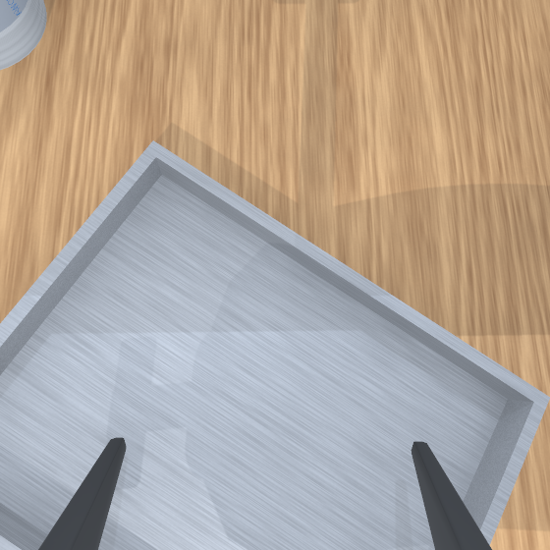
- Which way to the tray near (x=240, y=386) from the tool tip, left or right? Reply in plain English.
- For the tray near (x=240, y=386), it's left.
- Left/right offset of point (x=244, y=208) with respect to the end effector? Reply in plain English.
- Around 0.9 cm to the left.
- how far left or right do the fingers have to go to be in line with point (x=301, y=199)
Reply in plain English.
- It's 1.3 cm to the right.
